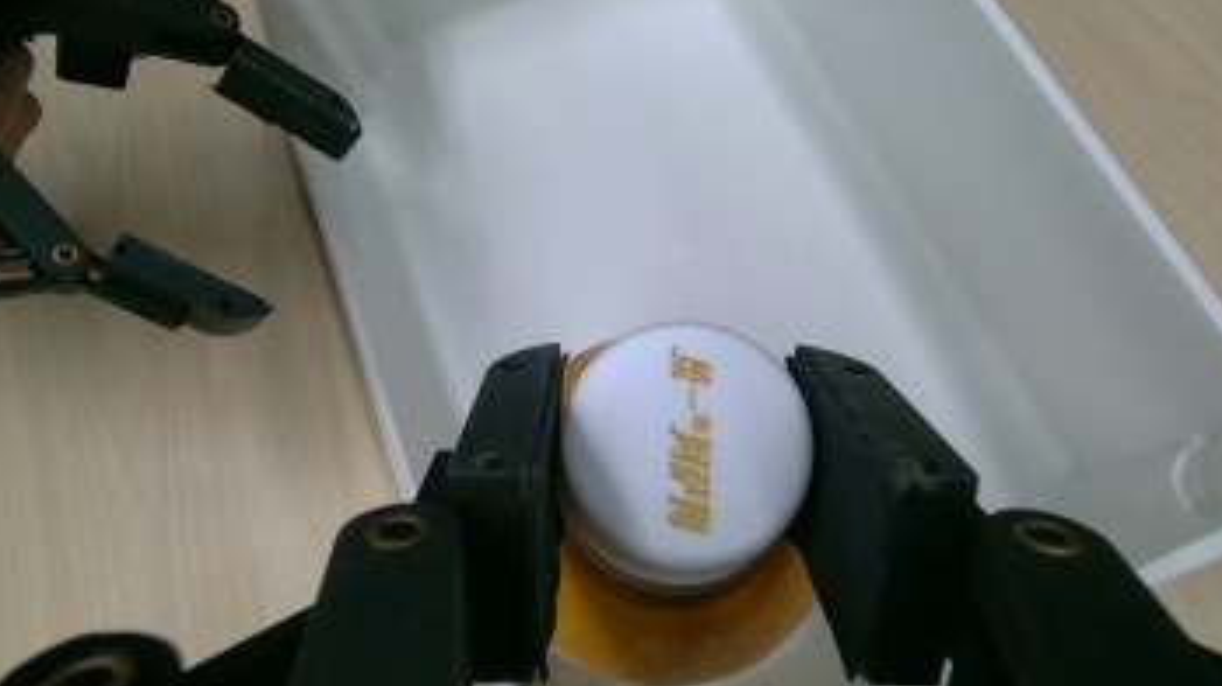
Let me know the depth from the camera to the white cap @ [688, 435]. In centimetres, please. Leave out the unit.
8.5
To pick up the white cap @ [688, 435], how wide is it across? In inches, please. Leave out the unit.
1.1
